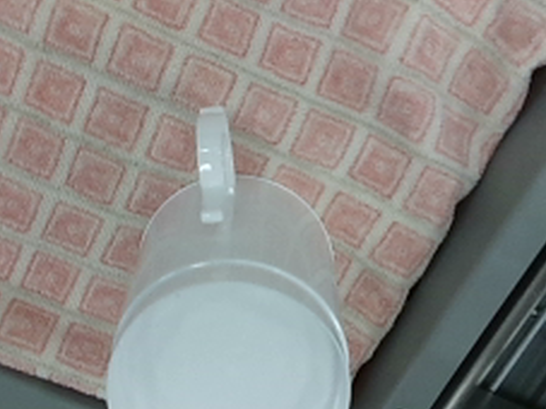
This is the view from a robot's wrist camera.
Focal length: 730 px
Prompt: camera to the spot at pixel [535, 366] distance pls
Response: ~34.8 centimeters

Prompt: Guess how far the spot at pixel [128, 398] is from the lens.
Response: ~19.8 centimeters

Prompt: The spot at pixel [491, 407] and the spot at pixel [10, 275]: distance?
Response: ~20.9 centimeters

